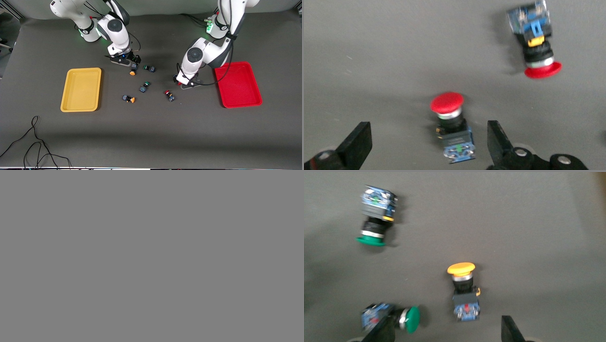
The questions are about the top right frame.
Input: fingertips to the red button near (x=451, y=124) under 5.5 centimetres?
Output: No.
